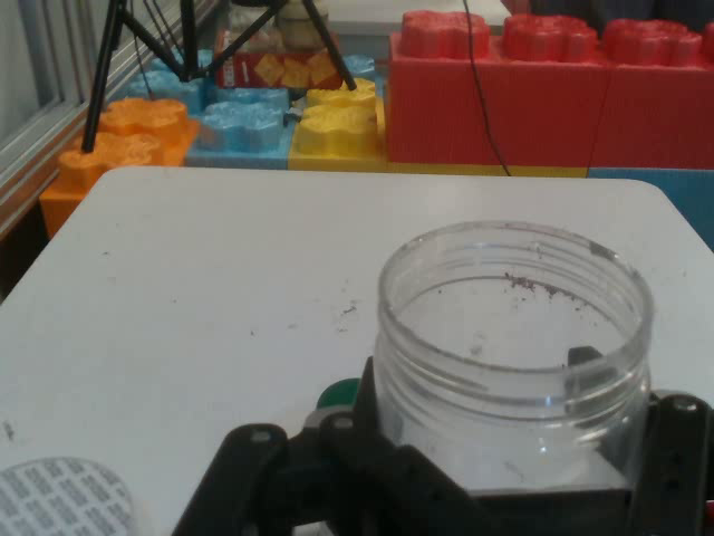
Camera distance of point (245,197)? 66.2 centimetres
Tell which is farther away: point (386,106) or point (184,343). point (386,106)
Looking at this photo, what's the depth of point (432,115)? 92.1 centimetres
What is the distance between the camera and point (96,47)? 100.9 centimetres
depth from camera for point (297,98) 111.5 centimetres
Give me the direct distance from point (96,47) to point (386,106). 43.9 centimetres
From this vantage point, how far off is point (300,86)? 110.0 centimetres
